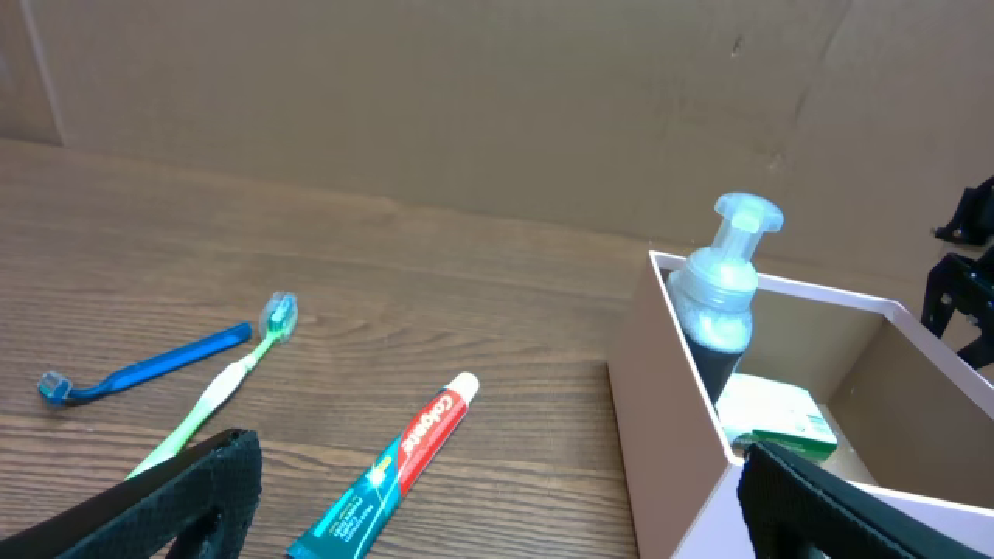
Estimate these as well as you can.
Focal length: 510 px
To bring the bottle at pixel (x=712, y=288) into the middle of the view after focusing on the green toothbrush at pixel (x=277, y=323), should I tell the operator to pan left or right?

Right.

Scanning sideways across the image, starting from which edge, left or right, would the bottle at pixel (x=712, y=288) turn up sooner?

Right.

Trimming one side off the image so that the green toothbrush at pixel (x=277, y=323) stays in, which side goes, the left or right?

Right.

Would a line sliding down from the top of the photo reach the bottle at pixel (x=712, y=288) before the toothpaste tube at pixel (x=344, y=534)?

Yes.

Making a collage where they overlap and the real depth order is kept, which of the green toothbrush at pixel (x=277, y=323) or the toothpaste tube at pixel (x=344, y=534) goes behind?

The green toothbrush.

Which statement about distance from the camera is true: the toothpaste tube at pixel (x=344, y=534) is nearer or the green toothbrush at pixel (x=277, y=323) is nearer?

The toothpaste tube is nearer.

